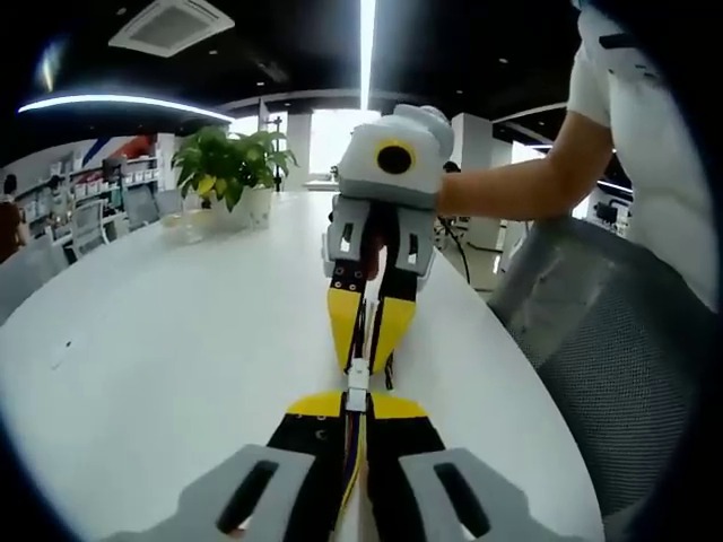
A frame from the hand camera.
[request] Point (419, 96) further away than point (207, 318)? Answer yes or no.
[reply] yes
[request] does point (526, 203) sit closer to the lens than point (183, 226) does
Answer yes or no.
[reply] yes
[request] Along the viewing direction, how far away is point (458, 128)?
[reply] 401.7 centimeters
